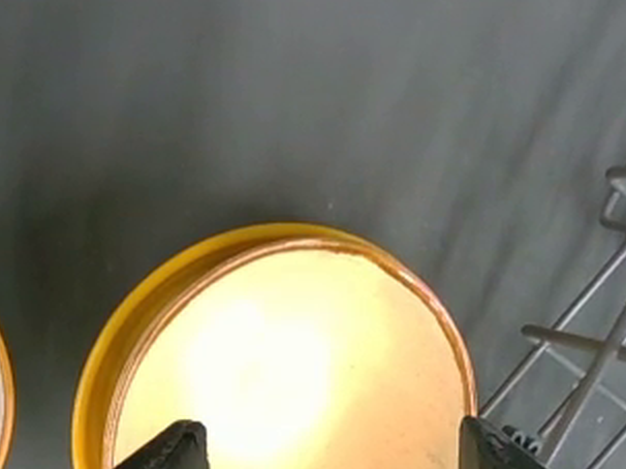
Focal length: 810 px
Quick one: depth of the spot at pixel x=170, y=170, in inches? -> 11.0
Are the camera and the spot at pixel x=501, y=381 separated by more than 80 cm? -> No.
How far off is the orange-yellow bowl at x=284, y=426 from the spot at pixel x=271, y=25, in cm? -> 13.8
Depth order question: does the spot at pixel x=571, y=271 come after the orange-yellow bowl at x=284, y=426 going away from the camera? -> Yes.
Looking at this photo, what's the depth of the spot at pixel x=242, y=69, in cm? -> 28.5
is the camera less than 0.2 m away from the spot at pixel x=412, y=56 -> No.
